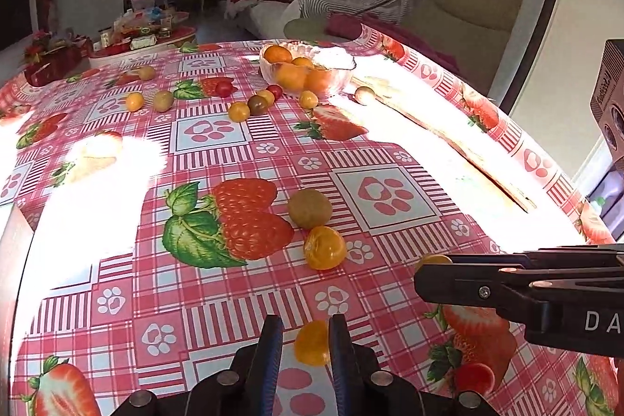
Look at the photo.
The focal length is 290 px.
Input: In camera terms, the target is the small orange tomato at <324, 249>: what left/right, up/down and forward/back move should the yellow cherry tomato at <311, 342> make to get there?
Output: 0.008 metres right; 0.043 metres up; 0.028 metres forward.
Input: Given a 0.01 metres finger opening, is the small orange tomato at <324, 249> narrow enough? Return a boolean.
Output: False
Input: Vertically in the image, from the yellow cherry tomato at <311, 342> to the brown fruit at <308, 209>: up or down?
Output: Up.
